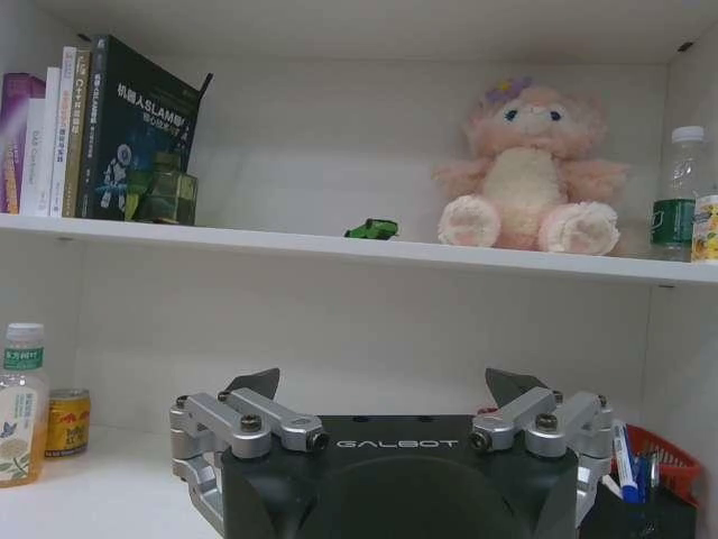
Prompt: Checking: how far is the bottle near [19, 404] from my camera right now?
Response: The bottle near [19, 404] appears at a camera distance of 55 cm.

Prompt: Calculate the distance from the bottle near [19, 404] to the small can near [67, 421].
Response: The real-world distance between the bottle near [19, 404] and the small can near [67, 421] is approximately 10 cm.

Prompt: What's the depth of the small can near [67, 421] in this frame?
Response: In this image, the depth of the small can near [67, 421] is roughly 64 cm.

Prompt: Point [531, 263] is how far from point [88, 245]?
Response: A straight line from point [88, 245] to point [531, 263] would be 75 cm long.

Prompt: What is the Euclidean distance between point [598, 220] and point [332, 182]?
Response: The distance separating point [598, 220] and point [332, 182] is roughly 42 cm.

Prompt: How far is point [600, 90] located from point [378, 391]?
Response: Point [600, 90] and point [378, 391] sit about 59 cm from each other.

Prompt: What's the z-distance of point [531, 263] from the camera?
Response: Measured from the camera, point [531, 263] is 47 cm away.

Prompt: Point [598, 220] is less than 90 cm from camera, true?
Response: Yes.

